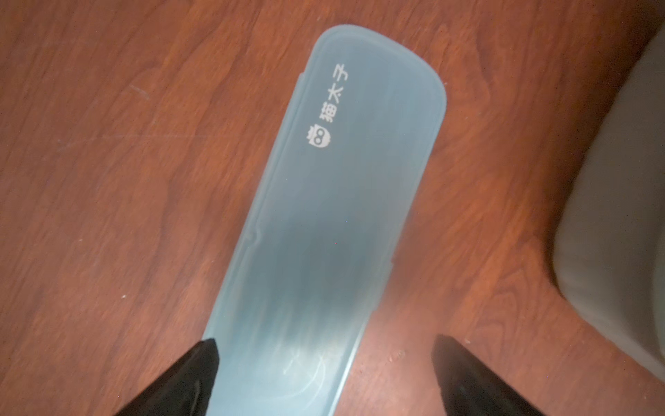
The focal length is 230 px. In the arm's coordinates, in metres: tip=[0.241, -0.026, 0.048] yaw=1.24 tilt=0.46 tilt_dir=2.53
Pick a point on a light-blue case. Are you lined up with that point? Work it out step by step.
Light-blue case: pixel (308, 273)
Spot straight below the gripper: (320, 313)
Error right in the picture ≈ -0.006 m
Error up in the picture ≈ 0.020 m
Picture right, in the arm's axes = (cos(yaw), sin(yaw)) = (cos(1.24), sin(1.24)) = (0.325, 0.946)
Picture up, in the arm's axes = (-sin(yaw), cos(yaw)) = (-0.946, 0.325)
Move = error right · picture right + error up · picture up = -0.006 · (0.325, 0.946) + 0.020 · (-0.946, 0.325) = (-0.021, 0.001) m
Target = tip + move = (0.241, -0.026) + (-0.021, 0.001) = (0.220, -0.025) m
Length of the move = √((-0.021)² + 0.001²) = 0.021 m
Lined up (within 0.02 m)? 0.021 ≥ 0.02, so no
